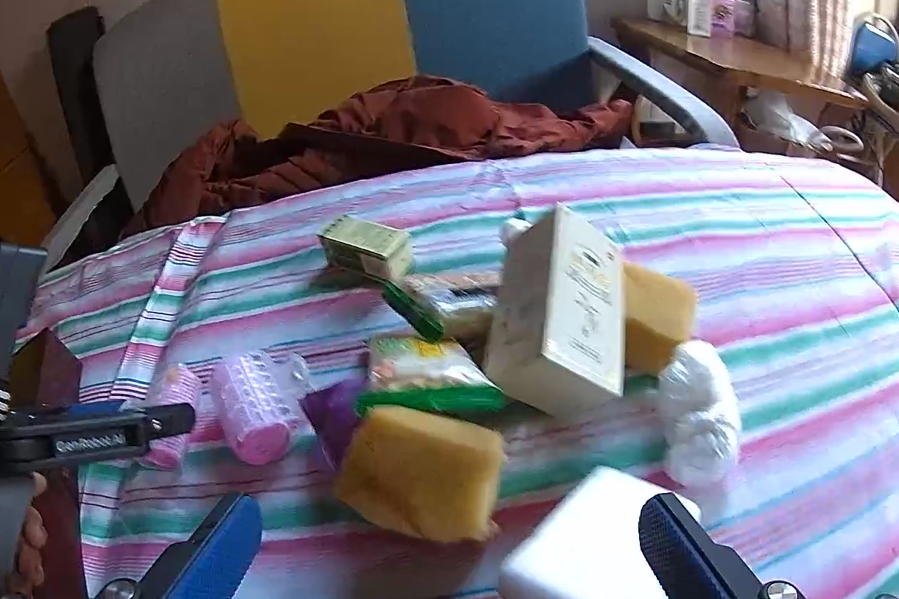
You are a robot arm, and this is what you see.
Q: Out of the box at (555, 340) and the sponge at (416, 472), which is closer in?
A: The nearer one is the sponge.
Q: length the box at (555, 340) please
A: I'd guess 11.0cm.
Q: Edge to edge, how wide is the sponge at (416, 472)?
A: Roughly 5.6cm.
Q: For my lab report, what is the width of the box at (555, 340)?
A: Something like 6.8cm.
